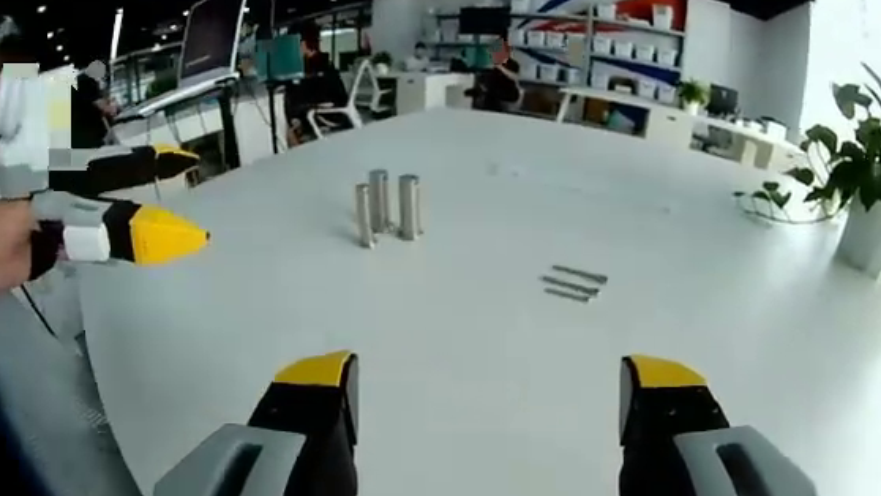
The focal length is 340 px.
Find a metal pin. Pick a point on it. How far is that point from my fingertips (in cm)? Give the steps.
Where the fingertips would meet: pixel (481, 362), depth ≈ 12.5 cm
Metal pin: pixel (411, 231), depth ≈ 33.6 cm
Ahead = object depth - fingertip depth = 33.6 - 12.5 = 21.1 cm
Right of the fingertips ≈ -6.5 cm
Down from the fingertips ≈ -4.0 cm
Straight-line distance = √(ahead² + right² + down²) = √(21.1² + (-6.5)² + (-4.0)²) = 22.4 cm
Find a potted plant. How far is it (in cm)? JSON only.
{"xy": [692, 92], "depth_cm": 263.1}
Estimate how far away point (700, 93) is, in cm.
256.6
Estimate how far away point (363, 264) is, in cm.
29.2
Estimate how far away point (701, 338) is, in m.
0.210
